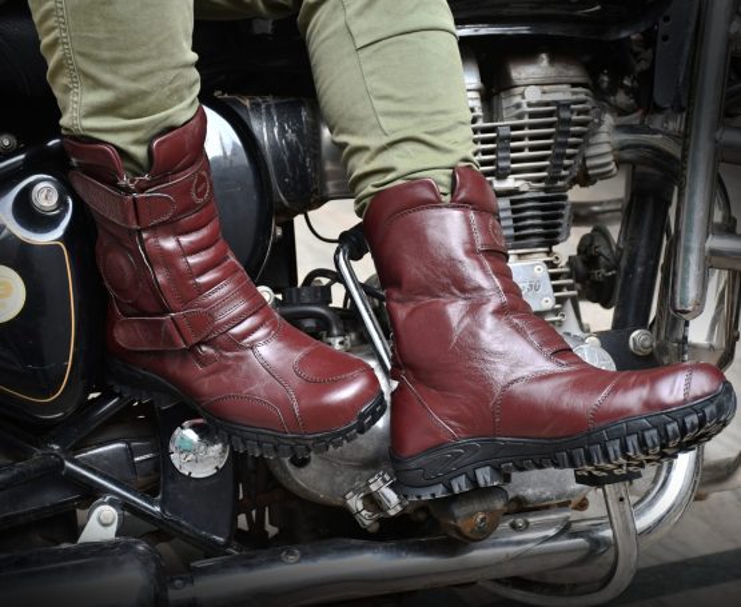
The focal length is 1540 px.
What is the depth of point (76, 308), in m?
1.318
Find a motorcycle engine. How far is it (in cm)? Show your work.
Location: (533, 222)
Endpoints: (345, 502), (581, 66)
Size in pixels = √((581 - 345)² + (502 - 66)²) = 496 px
True size ≈ 47.7 cm
Distance from the camera = focal length · true size / size in pixels = 1540 · 47.7 / 496 = 148.1 cm
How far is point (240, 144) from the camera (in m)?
1.396
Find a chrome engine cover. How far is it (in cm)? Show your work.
Location: (341, 459)
Endpoints: (306, 498), (390, 384)
Size in pixels = √((390 - 306)² + (498 - 384)²) = 142 px
True size ≈ 13.0 cm
Distance from the camera = focal length · true size / size in pixels = 1540 · 13.0 / 142 = 141.0 cm
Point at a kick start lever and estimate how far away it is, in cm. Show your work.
Location: (357, 291)
Endpoints: (343, 232), (387, 375)
Size in pixels = √((387 - 343)² + (375 - 232)²) = 150 px
True size ≈ 13.7 cm
Distance from the camera = focal length · true size / size in pixels = 1540 · 13.7 / 150 = 140.7 cm
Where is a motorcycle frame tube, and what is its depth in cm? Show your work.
Location: (641, 247)
Endpoints: (629, 327), (653, 171)
Size in pixels = √((653 - 629)² + (327 - 171)²) = 158 px
True size ≈ 16.3 cm
Distance from the camera = focal length · true size / size in pixels = 1540 · 16.3 / 158 = 158.9 cm
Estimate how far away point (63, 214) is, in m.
1.310
